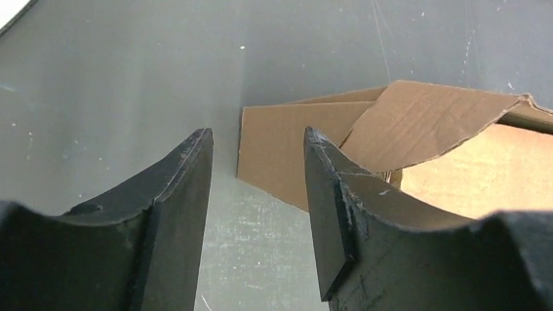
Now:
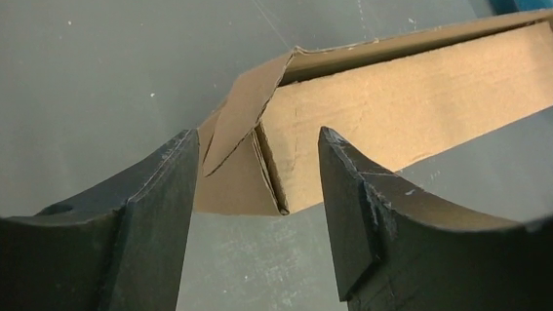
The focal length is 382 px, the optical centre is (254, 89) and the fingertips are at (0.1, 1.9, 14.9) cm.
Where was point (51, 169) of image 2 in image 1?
[124, 77]
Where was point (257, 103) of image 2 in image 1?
[444, 131]
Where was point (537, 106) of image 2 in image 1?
out of view
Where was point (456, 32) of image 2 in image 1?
out of view
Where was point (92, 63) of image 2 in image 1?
out of view
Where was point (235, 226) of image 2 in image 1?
[268, 209]
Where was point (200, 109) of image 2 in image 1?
[282, 84]
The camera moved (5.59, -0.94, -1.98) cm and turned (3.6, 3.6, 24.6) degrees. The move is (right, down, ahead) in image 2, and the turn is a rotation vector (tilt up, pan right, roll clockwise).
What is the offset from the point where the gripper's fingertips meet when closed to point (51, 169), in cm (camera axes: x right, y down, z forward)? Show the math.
Same point in image 1: (124, 77)
Lens distortion: small
With the camera's turn undone = (124, 77) rotated by (-3.6, -3.6, -24.6) degrees = (109, 162)
Shift in x = 109 - 51 = 58 px
Pixels from centre = 109 - 254 = -145 px
Depth = (focal length * move right - pixels from centre * move ahead) / shift = (382 * 5.59 - (-145) * (-1.98)) / 58 = (2135.38 - 287.1) / 58 = 1848.28 / 58 = 31.9 cm
Right of the camera ~ -17.2 cm
Down from the camera ~ 6.7 cm
Offset = (right, down, depth) - fingertips = (-17.2, 6.7, 31.9) - (0.1, 1.9, 14.9) = (-17.3, 4.8, 17.0) cm
Is that point where the fingertips would close? no
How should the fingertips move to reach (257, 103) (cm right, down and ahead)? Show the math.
Same point in image 1: (444, 131)
Lens distortion: small
With the camera's turn undone = (444, 131) rotated by (-3.6, -3.6, -24.6) degrees = (421, 77)
Shift in x = 421 - 257 = 164 px
Pixels from centre = 421 - 254 = 167 px
Depth = (focal length * move right - pixels from centre * move ahead) / shift = (382 * 5.59 - 167 * (-1.98)) / 164 = (2135.38 - (-330.66)) / 164 = 2466.04 / 164 = 15.0 cm
Right of the camera = (x - centre x) * depth / focal length = (257 - 254) * 15.0 / 382 = 0.1 cm
Down from the camera = (y - centre y) * depth / focal length = (103 - 89) * 15.0 / 382 = 0.5 cm
Offset = (right, down, depth) - fingertips = (0.1, 0.5, 15.0) - (0.1, 1.9, 14.9) = (0.0, -1.4, 0.1) cm
Is that point where the fingertips would close? maybe
